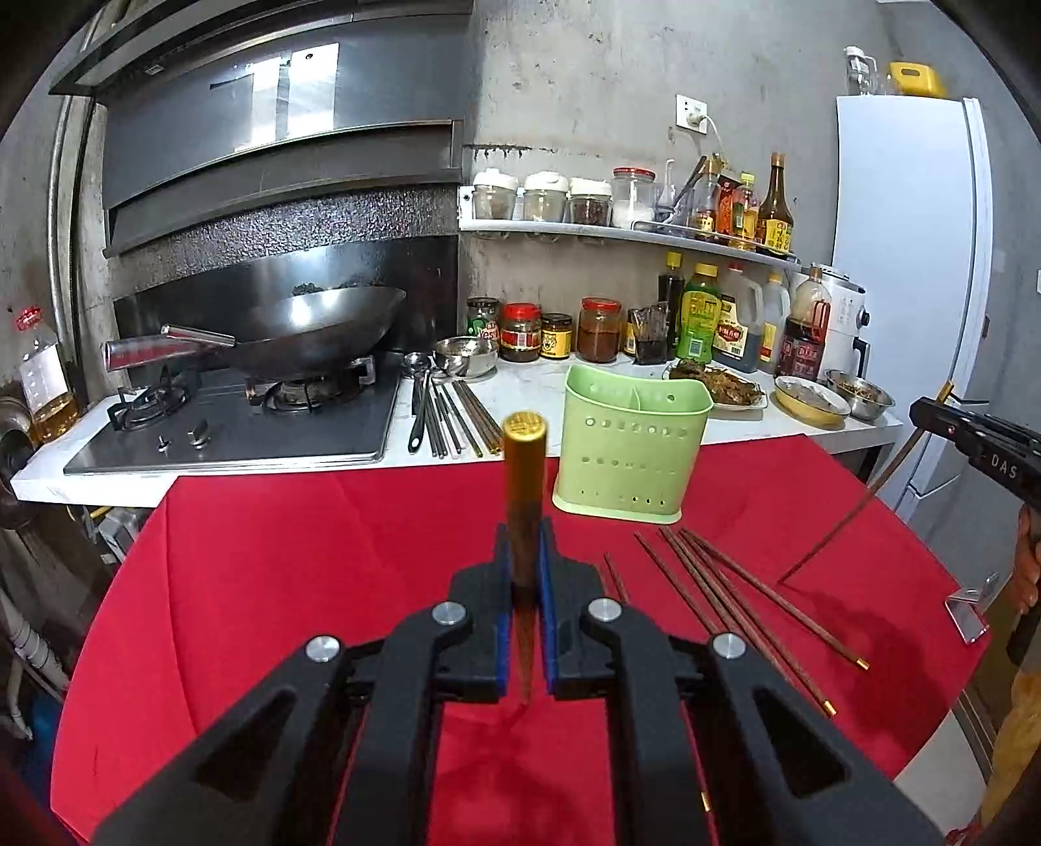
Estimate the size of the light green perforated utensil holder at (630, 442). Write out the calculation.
Physical size ≈ 15.2 cm
Opposite edges: (622, 519), (641, 378)
Size in the image = sqrt((641 - 622)^2 + (519 - 378)^2) = 142 px
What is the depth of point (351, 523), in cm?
38.1
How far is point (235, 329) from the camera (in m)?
0.59
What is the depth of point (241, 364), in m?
0.46
